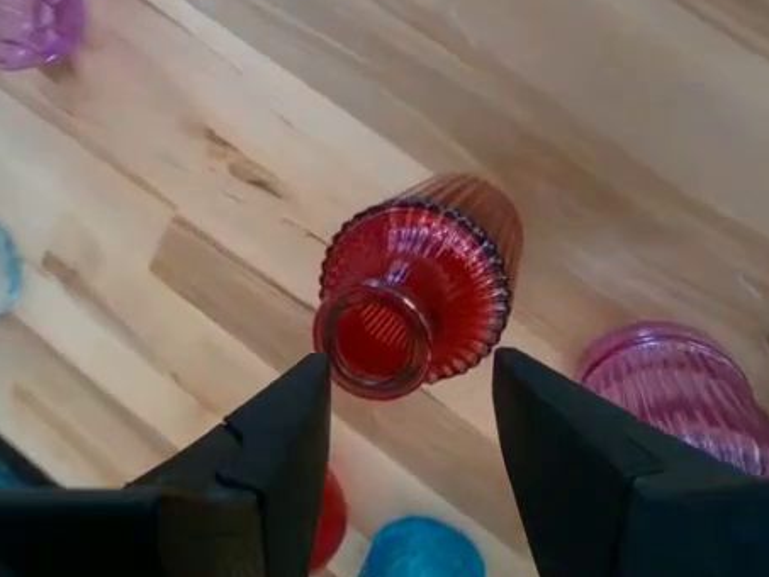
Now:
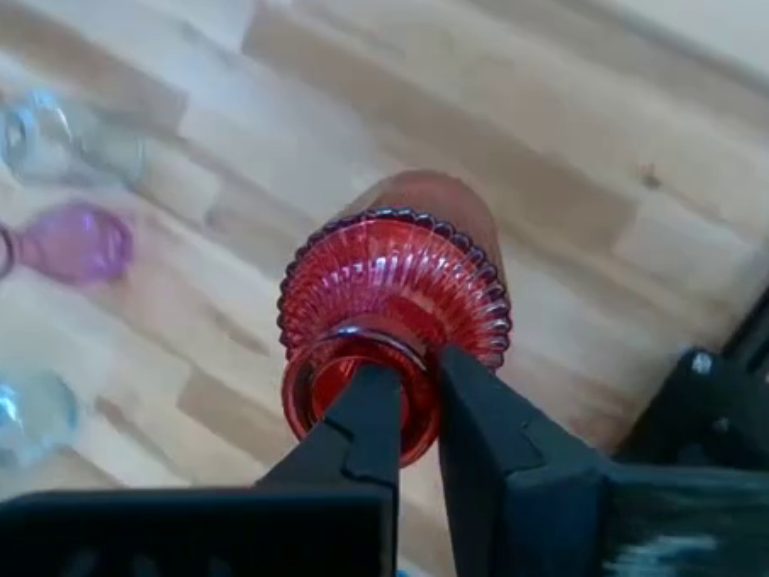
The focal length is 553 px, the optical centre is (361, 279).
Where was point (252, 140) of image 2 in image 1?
out of view
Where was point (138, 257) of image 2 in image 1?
[95, 38]
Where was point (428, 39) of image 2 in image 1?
out of view
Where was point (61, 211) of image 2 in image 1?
out of view
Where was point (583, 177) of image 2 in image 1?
out of view
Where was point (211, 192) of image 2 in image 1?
out of view
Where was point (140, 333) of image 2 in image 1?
[99, 159]
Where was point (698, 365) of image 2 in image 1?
out of view
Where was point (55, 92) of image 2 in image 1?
out of view
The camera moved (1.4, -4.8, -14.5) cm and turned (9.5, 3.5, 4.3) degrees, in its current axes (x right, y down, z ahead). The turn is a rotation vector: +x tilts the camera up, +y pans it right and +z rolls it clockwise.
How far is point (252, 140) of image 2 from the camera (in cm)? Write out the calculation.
Same point in image 1: out of view, so can't triangulate
Estimated depth ≈ 39.6 cm
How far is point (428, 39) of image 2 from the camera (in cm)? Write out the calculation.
Same point in image 1: out of view, so can't triangulate
Estimated depth ≈ 36.0 cm
